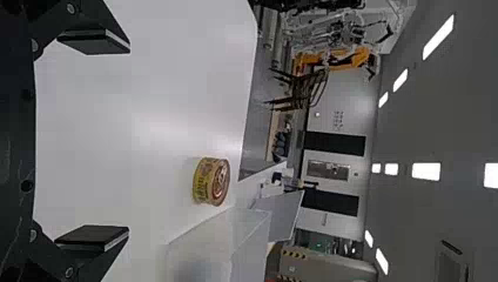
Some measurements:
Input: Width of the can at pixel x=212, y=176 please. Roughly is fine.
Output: 57 mm
